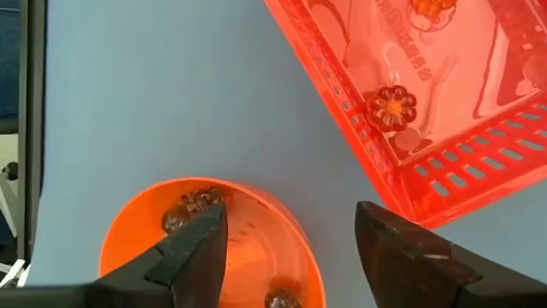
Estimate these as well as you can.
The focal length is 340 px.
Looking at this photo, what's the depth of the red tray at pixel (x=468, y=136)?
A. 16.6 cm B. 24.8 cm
A.
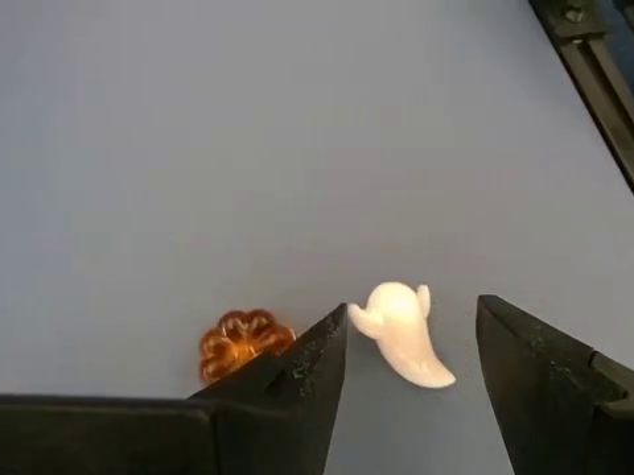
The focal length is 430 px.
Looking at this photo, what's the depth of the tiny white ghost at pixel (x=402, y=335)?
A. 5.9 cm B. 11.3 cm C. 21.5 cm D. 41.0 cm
B.
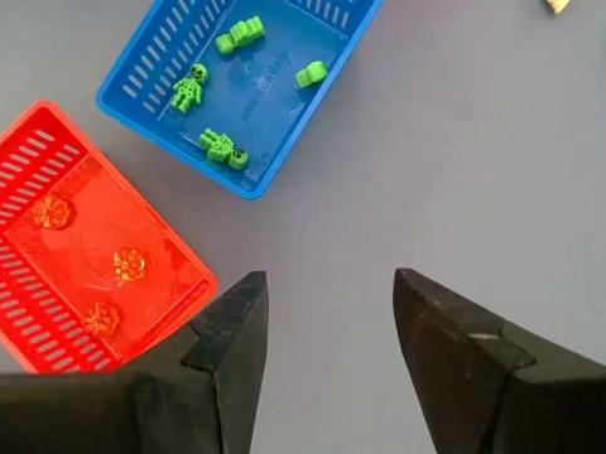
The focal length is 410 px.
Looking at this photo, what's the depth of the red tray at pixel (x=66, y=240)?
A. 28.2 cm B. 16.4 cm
A.
